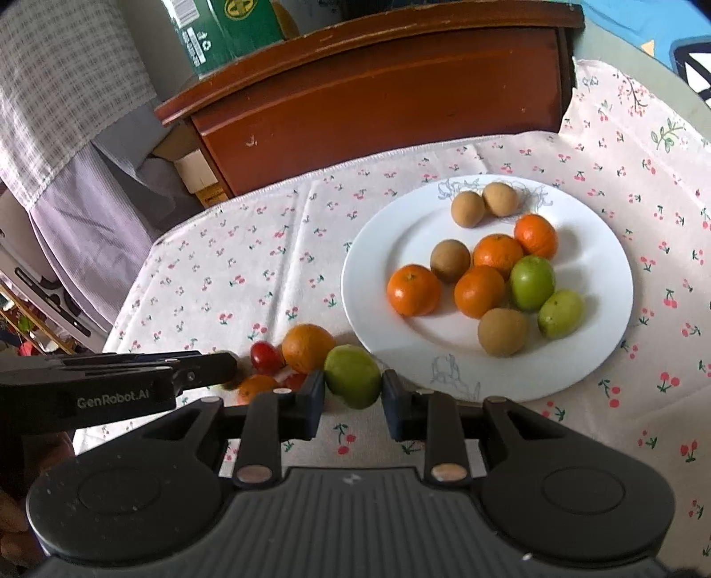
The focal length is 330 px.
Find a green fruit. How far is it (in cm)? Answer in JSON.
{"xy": [351, 372], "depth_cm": 13.7}
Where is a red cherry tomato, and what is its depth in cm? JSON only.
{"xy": [267, 360], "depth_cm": 21.3}
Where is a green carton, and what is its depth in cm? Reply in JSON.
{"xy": [216, 33], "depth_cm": 23.6}
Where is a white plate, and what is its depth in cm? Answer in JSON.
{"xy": [435, 350], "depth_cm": 18.2}
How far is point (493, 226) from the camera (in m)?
0.24
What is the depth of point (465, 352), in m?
0.18
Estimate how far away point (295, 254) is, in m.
0.29
